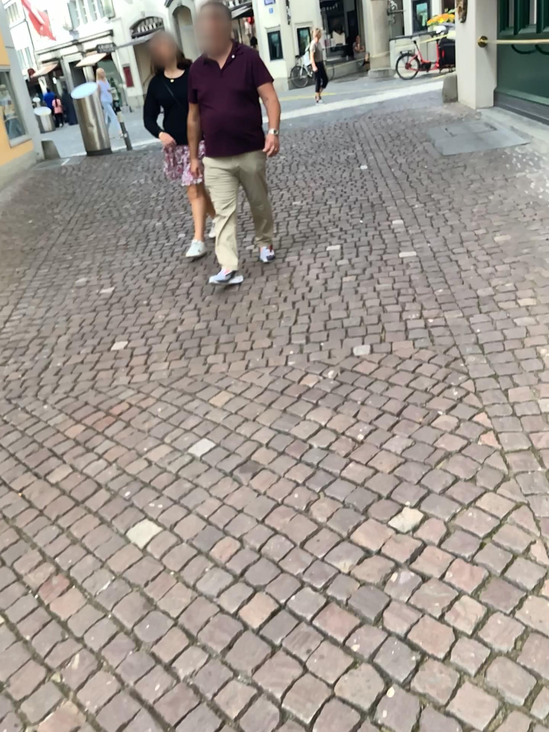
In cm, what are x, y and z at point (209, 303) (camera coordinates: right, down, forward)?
(-42, -36, 401)

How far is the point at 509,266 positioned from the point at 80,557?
2815 millimetres

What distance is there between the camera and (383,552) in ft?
6.16

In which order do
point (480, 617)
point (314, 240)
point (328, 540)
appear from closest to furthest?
point (480, 617) → point (328, 540) → point (314, 240)

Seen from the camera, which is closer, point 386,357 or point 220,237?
point 386,357

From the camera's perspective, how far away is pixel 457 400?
252 centimetres

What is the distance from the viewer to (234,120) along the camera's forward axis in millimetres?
4035

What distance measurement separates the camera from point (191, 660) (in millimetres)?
1688

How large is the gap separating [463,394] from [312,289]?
5.06 feet

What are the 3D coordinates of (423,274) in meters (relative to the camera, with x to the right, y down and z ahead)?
(0.92, -0.51, 3.78)

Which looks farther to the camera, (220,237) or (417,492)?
(220,237)

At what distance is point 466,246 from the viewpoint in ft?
13.3

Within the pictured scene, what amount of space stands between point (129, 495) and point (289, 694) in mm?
1086

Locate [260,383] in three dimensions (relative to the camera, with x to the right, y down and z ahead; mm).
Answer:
(-62, 121, 2947)

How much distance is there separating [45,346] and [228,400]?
1.64m

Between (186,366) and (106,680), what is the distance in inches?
70.4

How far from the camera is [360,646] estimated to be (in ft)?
5.30

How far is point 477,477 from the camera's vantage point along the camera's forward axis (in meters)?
2.09

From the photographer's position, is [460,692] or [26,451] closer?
[460,692]

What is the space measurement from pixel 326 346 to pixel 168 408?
860 millimetres

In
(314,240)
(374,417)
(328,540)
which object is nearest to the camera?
(328,540)

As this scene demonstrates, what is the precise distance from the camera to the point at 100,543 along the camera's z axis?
218 cm

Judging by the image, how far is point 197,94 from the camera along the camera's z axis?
13.8ft
